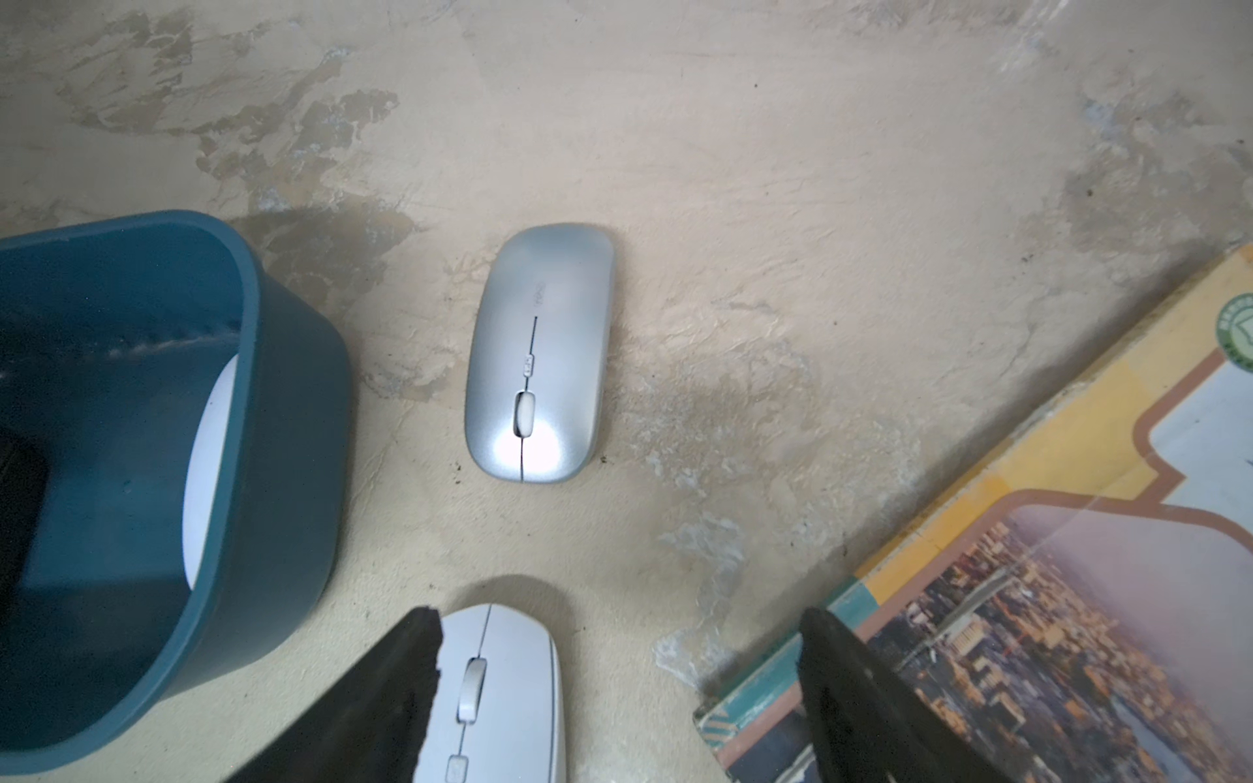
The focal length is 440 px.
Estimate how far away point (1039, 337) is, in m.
0.177
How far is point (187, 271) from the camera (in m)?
0.186
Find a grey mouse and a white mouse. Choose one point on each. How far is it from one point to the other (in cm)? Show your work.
Grey mouse: pixel (541, 327), depth ≈ 17.9 cm
White mouse: pixel (493, 729), depth ≈ 14.0 cm
Gap across the image ≈ 12.5 cm
Depth gap = 17.9 - 14.0 = 3.9 cm
Distance = √(gap across the image² + depth gap²) = √(12.5² + 3.9²) = 13.1 cm
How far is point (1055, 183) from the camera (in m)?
0.194
